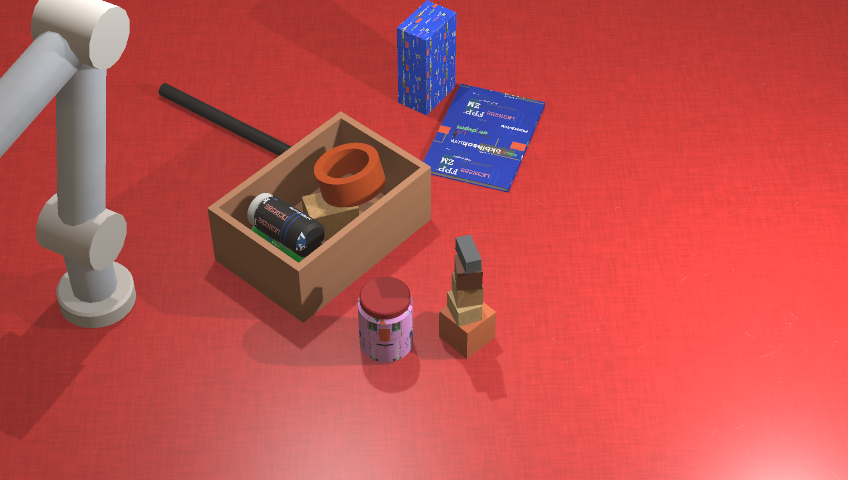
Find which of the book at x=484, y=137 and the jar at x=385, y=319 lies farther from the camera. Farther: the book
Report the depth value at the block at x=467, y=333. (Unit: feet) The depth is 7.6 feet.
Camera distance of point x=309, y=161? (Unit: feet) The camera is 8.4 feet from point x=309, y=161.
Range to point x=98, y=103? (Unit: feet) Somewhere near 7.2 feet.
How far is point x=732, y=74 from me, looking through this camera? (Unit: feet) I'd estimate 9.2 feet.
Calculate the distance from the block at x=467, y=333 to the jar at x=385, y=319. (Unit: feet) They're about 0.4 feet apart.
